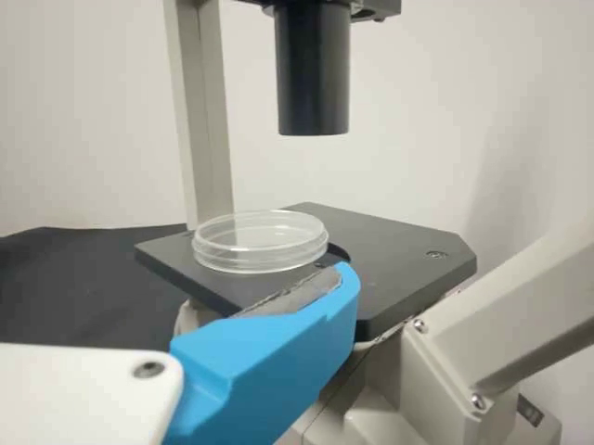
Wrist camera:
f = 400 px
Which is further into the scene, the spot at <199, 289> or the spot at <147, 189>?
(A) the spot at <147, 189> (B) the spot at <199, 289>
A
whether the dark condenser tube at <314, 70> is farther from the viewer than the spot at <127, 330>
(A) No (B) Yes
A
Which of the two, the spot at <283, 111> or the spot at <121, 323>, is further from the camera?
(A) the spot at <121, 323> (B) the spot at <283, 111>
A
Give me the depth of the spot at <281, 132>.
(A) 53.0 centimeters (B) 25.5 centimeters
B
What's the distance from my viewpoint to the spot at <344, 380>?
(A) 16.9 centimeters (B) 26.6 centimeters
B
